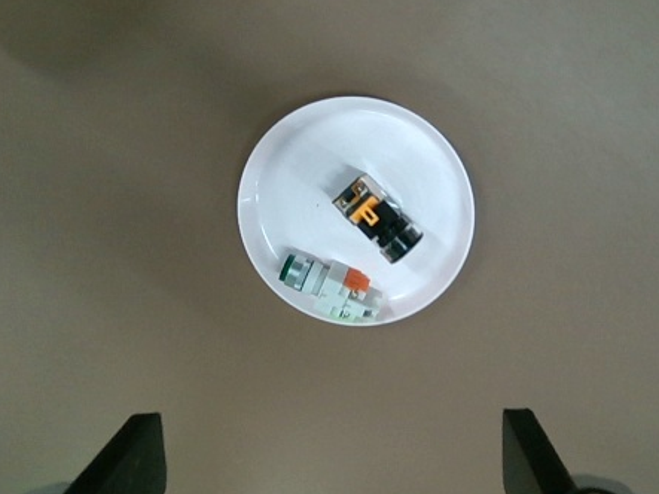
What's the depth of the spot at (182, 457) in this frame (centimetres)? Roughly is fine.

57

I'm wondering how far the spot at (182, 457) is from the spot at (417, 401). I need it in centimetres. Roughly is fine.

23

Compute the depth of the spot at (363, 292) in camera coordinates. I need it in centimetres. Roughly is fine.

45

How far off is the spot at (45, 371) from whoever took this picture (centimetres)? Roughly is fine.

56

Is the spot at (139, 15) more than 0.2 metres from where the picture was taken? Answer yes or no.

yes

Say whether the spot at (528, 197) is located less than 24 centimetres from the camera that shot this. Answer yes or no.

no

